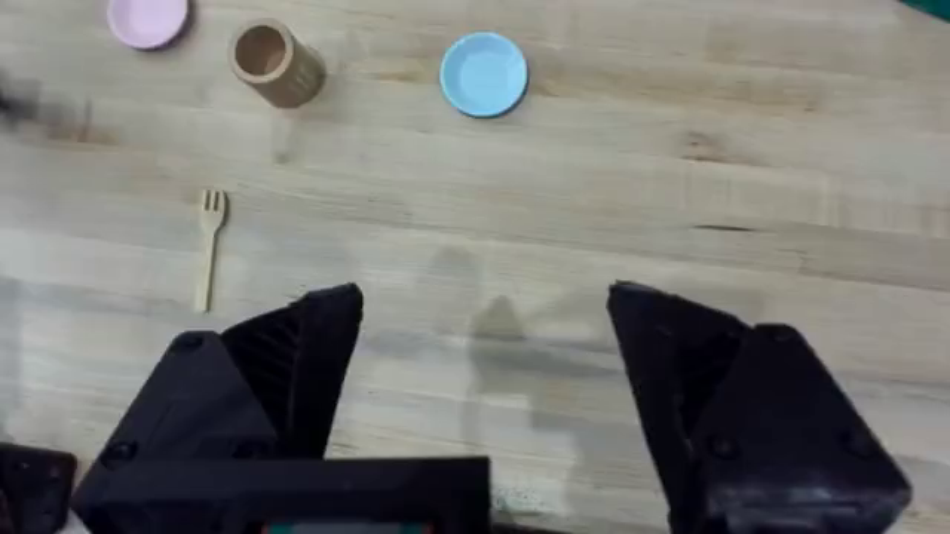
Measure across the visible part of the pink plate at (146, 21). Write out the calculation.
Real size ≈ 7.4 cm
Opposite edges: (109, 25), (184, 25)
Size in pixels = 184 − 109 = 75 px
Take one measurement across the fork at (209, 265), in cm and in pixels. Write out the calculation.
Real size ≈ 11.1 cm
Opposite edges: (208, 309), (213, 191)
Size in pixels = √((213 − 208)² + (309 − 191)²) = 118 px
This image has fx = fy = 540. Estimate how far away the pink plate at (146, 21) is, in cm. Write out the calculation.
Distance from the camera = focal length × real size / size in pixels = 540 × 7.4 / 75 = 53.3 cm
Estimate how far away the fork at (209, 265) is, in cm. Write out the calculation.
Distance from the camera = focal length × real size / size in pixels = 540 × 11.1 / 118 = 50.8 cm
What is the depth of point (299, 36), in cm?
51.8
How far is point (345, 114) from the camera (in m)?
0.508
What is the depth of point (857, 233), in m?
0.470
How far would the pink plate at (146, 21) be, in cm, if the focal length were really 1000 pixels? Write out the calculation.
Distance from the camera = focal length × real size / size in pixels = 1000 × 7.4 / 75 = 98.7 cm
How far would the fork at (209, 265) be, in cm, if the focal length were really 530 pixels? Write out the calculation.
Distance from the camera = focal length × real size / size in pixels = 530 × 11.1 / 118 = 49.9 cm
